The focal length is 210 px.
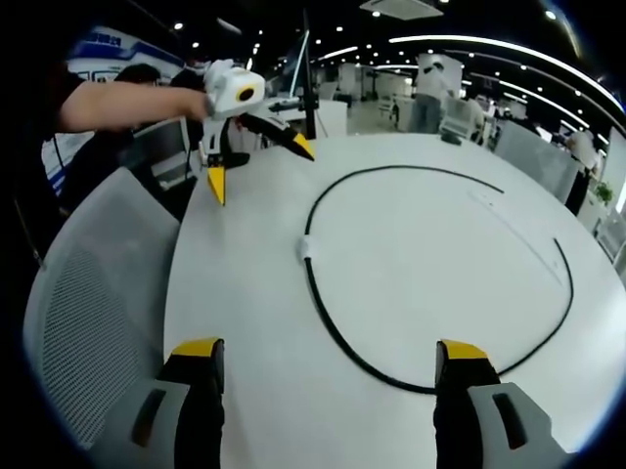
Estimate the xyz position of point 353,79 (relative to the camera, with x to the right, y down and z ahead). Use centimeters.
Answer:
(79.0, -404.8, 392.0)

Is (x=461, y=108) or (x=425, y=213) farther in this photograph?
(x=461, y=108)

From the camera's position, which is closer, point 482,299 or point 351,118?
point 482,299

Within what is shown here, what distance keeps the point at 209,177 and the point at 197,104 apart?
0.474 ft

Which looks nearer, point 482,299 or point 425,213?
point 482,299

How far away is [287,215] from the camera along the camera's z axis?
0.317 m

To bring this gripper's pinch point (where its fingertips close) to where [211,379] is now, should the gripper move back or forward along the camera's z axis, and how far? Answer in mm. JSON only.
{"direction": "back", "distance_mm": 59}

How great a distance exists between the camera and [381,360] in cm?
15.4

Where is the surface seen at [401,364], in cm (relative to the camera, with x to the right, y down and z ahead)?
(7.0, 10.7, 14.8)

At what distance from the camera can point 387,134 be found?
27.58 inches

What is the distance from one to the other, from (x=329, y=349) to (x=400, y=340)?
0.217 feet

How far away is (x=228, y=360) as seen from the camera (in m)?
0.156

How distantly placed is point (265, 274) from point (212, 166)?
0.152m

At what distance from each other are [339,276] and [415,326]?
9.8 cm

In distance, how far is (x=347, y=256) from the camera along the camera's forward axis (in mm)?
248

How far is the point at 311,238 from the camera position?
0.271m

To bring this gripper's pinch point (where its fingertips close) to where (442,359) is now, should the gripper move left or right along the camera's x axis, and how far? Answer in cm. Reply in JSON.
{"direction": "right", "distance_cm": 5.7}

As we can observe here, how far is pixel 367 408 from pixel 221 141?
0.338 metres

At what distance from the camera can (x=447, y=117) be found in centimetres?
207.1

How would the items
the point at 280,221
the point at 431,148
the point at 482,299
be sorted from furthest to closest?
the point at 431,148
the point at 280,221
the point at 482,299

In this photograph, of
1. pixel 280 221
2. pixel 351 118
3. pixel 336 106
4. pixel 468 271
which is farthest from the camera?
pixel 351 118

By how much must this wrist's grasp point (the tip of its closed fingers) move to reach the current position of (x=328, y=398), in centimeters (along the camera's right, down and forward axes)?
(0.1, 6.4, 0.7)

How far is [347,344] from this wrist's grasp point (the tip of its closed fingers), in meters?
0.054

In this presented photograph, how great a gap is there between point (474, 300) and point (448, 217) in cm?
16.3

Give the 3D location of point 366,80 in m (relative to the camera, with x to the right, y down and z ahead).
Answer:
(1.122, -4.088, 3.951)

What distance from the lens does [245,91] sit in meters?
0.200

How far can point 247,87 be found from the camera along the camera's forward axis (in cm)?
19.5
